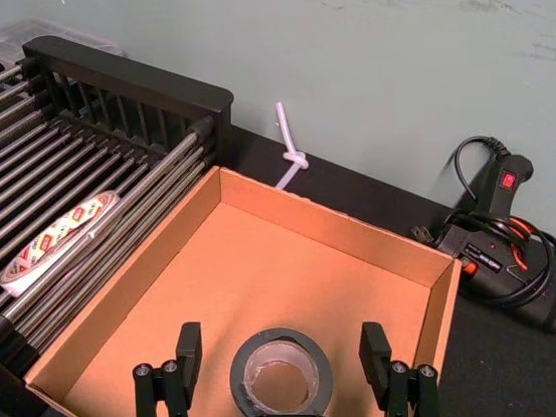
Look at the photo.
<question>Distance, the spot at pixel <108, 4> to the roll at <246, 366>? Answer in centimetres.</question>
<answer>41.1</answer>
<question>Tell me how far into the scene the roll at <246, 366> sits, measured from the camera. Answer in centimetres.</question>
<answer>22.9</answer>
<question>Find the depth of the spot at pixel <38, 259>. Answer in centimetres.</question>
<answer>28.2</answer>
